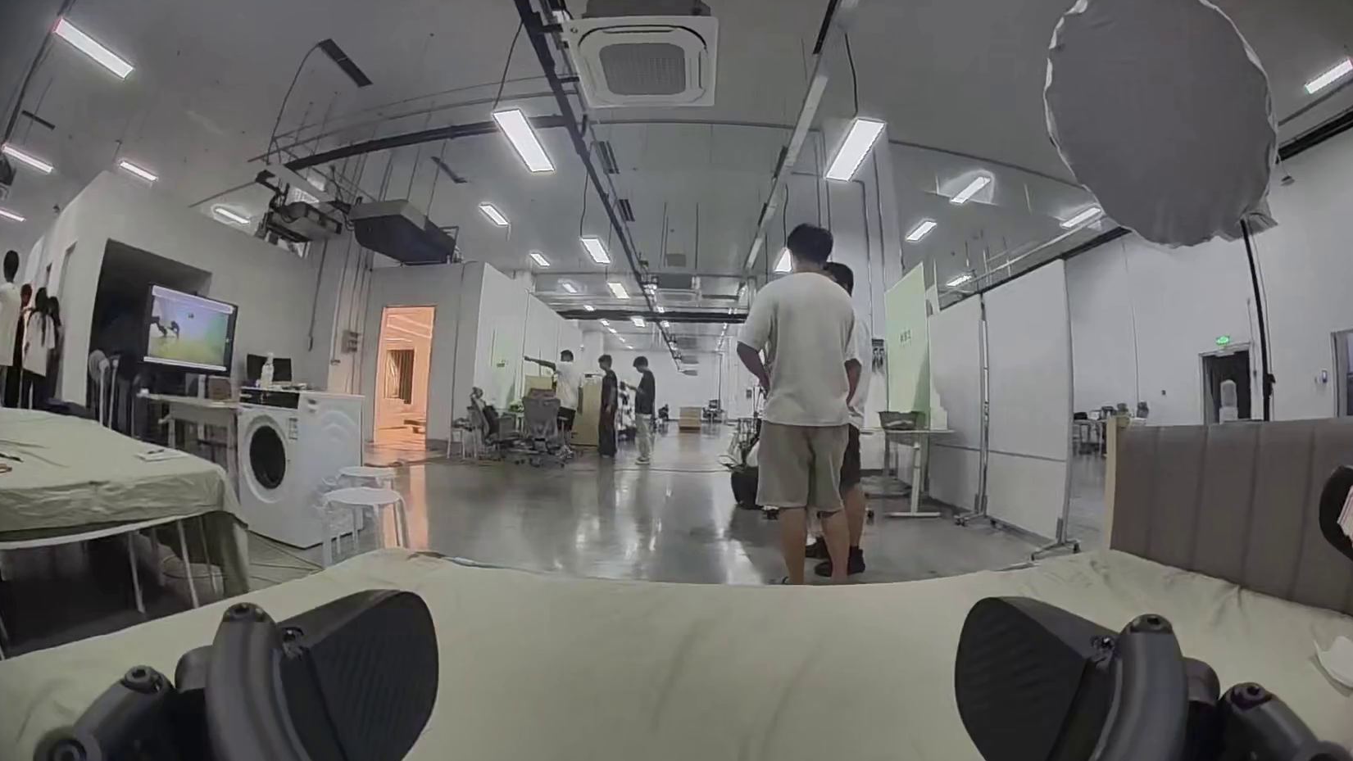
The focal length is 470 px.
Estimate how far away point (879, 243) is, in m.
6.06
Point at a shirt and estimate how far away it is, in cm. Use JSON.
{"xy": [802, 318], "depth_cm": 198.8}
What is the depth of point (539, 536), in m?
2.81
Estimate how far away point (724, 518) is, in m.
3.56
